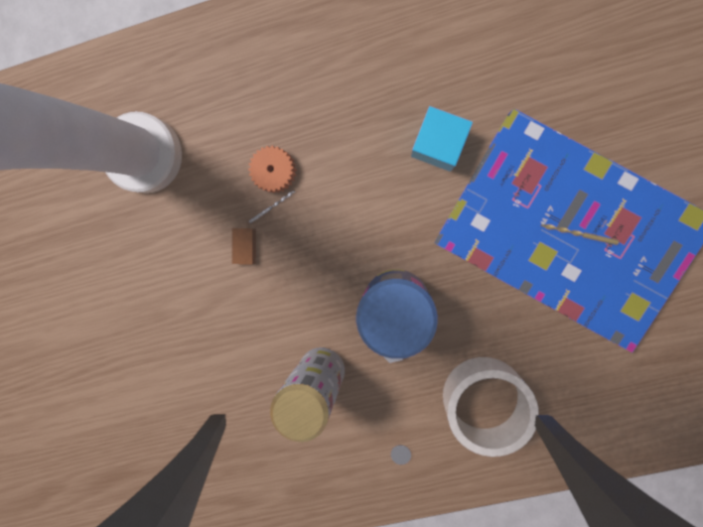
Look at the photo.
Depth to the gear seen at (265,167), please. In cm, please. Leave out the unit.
50

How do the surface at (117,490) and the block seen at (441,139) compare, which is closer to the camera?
block seen at (441,139)

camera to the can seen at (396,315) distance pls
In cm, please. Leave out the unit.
41

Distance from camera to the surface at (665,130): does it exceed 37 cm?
Yes

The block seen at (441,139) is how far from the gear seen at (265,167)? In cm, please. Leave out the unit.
19

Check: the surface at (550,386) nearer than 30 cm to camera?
No

